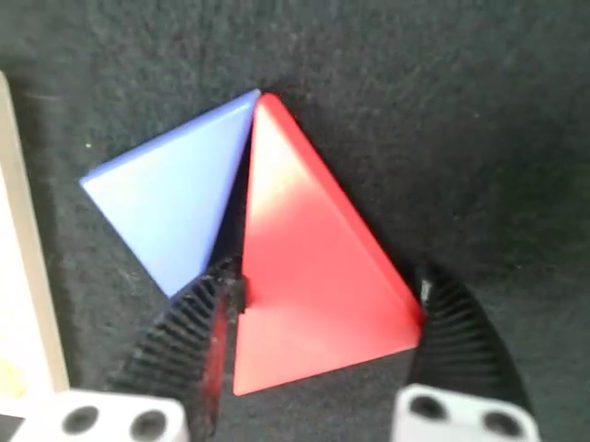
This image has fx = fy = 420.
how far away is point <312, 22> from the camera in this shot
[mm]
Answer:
about 86 millimetres
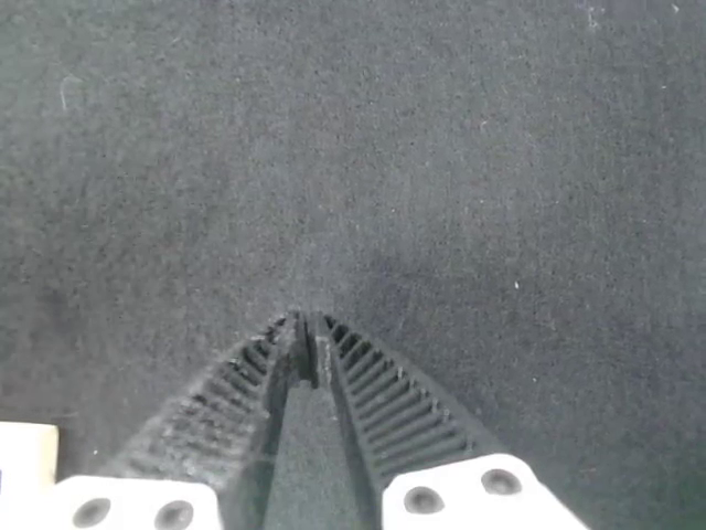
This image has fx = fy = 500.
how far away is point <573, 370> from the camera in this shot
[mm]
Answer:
about 148 millimetres
